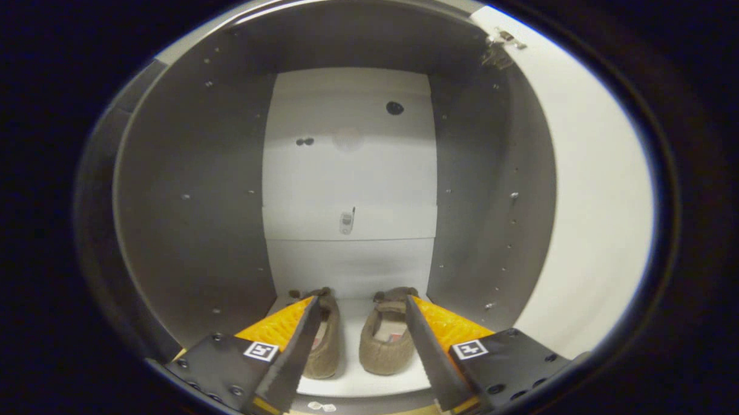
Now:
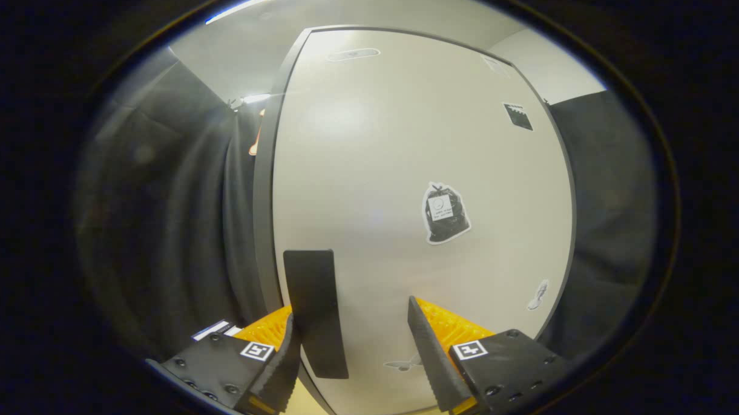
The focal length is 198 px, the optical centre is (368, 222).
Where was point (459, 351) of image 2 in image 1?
on the gripper
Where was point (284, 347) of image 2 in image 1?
on the gripper
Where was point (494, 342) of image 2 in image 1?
on the gripper
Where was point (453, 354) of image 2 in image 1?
on the gripper
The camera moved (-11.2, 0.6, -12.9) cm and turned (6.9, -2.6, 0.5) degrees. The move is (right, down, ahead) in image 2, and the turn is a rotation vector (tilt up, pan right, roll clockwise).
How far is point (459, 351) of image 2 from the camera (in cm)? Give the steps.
Same point in image 1: it moves with the camera, so can't triangulate
Depth by eye ~ 6.1 cm
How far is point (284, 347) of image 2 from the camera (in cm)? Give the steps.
Same point in image 1: it moves with the camera, so can't triangulate
Depth by eye ~ 7.3 cm
